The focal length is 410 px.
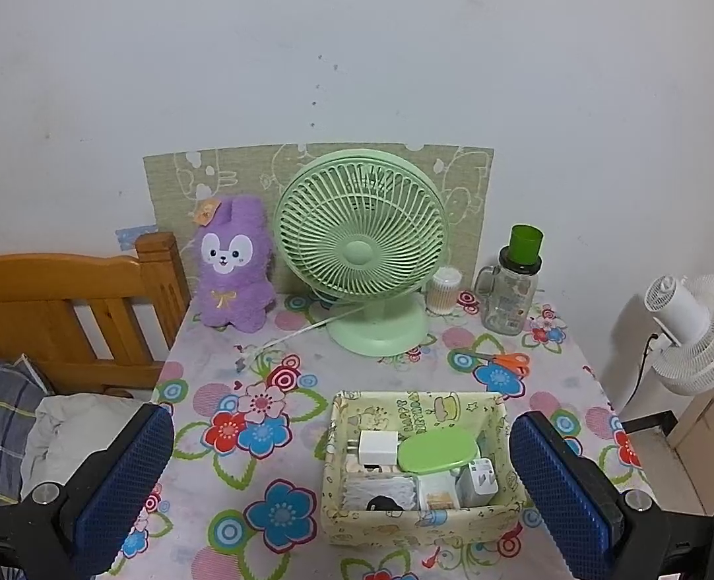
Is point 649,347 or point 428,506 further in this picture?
point 649,347

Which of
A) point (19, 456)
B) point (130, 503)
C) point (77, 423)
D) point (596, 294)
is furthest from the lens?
point (596, 294)

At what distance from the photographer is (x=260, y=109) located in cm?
57.5

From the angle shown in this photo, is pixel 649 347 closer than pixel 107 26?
No

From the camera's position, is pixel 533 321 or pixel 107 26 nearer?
pixel 107 26

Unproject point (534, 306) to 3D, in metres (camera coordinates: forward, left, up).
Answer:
(0.740, -0.348, -0.032)

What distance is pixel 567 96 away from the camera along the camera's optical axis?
0.58 m

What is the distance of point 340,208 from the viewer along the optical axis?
453 mm

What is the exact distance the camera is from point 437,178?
26.06 inches

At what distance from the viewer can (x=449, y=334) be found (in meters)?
0.68

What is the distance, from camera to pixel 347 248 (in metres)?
0.48

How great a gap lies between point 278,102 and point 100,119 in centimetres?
31.4

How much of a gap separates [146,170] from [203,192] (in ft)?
0.37

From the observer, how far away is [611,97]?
57.2cm

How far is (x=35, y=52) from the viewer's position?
1.452ft

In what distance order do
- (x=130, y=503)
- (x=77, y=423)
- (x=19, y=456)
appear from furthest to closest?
(x=19, y=456), (x=77, y=423), (x=130, y=503)

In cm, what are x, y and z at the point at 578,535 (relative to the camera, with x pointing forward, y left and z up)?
(6.9, -5.1, -5.5)

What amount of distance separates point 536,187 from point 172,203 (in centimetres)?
65.4

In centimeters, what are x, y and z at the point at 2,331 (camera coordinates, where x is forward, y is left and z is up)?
(73.4, 89.6, -10.5)

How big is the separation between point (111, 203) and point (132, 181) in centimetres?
6.6

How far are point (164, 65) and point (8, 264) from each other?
0.56 metres

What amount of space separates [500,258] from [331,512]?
1.524ft

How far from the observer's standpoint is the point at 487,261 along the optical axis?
764 millimetres
